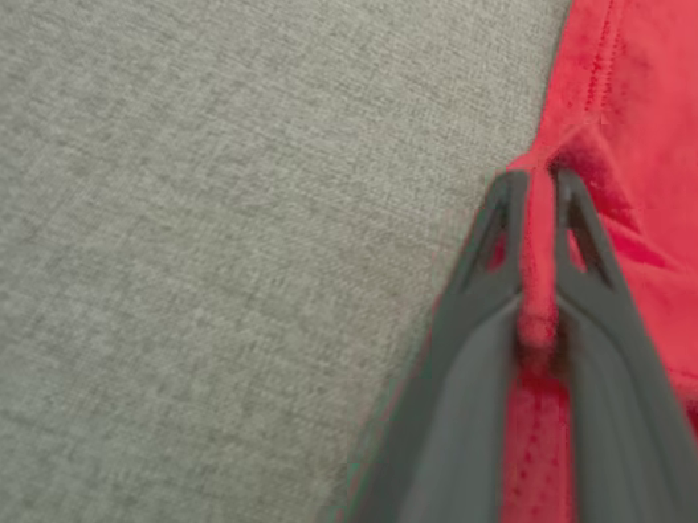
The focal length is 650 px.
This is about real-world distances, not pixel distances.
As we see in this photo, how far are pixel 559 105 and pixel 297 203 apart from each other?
0.080m

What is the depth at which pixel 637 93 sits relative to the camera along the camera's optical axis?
0.558ft

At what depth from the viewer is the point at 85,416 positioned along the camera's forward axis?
0.363 feet

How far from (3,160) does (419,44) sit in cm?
9.6

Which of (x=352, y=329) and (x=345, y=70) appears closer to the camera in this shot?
(x=352, y=329)

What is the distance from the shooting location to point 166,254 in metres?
0.124

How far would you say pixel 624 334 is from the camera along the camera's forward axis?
71 millimetres

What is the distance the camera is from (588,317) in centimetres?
7.4

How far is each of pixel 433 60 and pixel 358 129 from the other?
3.5 cm

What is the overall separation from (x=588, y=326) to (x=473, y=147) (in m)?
0.089

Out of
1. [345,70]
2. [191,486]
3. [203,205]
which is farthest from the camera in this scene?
[345,70]

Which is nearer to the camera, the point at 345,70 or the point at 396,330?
the point at 396,330

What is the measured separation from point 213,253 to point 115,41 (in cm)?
5.2

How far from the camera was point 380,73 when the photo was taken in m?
0.158

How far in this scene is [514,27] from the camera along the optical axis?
0.605 ft

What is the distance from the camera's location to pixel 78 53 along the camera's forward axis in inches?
5.47

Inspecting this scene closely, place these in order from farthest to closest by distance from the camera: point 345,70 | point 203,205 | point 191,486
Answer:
point 345,70
point 203,205
point 191,486

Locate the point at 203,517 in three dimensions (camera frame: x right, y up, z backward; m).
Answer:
(-0.020, -0.037, -0.108)

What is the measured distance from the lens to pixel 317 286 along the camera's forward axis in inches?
5.05

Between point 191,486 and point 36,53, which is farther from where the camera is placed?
point 36,53

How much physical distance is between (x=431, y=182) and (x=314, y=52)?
4.3 cm

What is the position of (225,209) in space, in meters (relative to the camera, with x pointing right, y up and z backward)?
(-0.022, 0.010, -0.131)

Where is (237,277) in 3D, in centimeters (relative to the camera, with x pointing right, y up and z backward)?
(-1.9, -0.2, -12.6)
